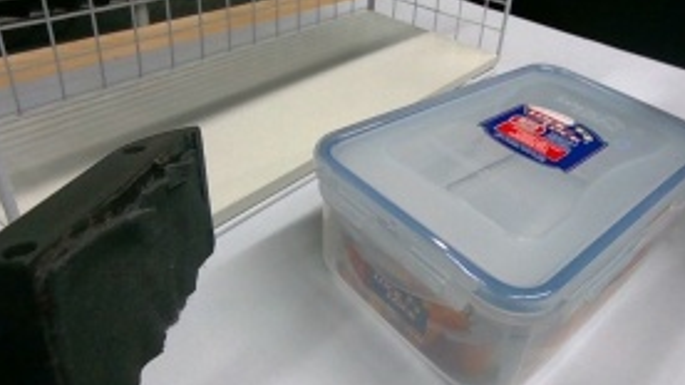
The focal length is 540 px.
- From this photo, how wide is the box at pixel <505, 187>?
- 123 mm
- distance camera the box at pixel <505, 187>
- 228 mm
